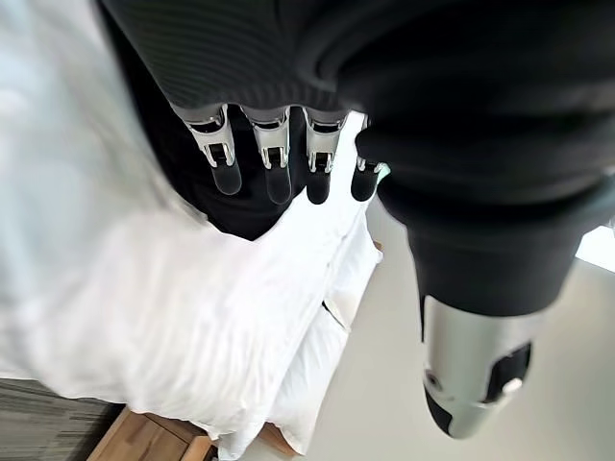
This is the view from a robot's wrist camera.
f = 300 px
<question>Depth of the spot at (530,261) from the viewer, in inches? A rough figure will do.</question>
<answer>2 in.</answer>
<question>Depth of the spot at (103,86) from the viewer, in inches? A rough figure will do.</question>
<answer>7 in.</answer>
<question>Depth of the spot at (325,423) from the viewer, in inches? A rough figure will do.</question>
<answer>47 in.</answer>
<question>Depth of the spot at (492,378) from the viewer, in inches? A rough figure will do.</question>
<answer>3 in.</answer>
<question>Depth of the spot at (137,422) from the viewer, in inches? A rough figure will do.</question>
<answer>42 in.</answer>
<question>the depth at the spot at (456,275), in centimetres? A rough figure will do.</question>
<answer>6 cm.</answer>
